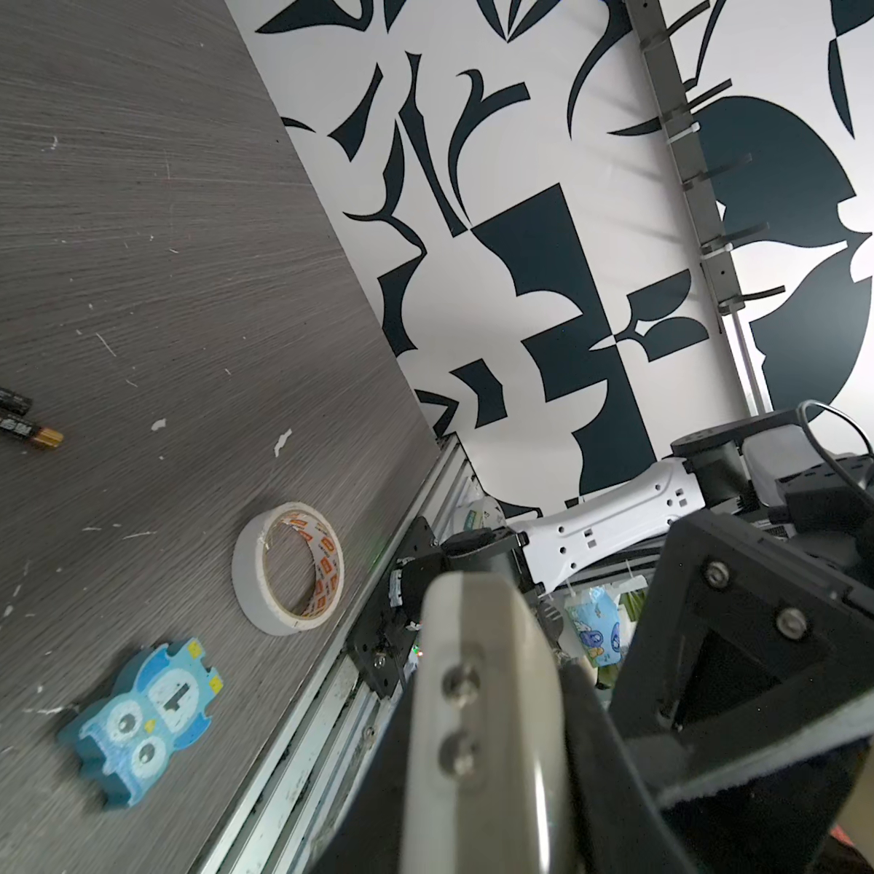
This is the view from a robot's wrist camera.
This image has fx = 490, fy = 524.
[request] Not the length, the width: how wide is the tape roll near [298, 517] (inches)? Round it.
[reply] approximately 4 inches
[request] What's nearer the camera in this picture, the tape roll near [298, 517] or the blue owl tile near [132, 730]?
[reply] the blue owl tile
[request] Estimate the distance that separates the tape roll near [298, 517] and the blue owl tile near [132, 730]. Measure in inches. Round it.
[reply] approximately 7 inches
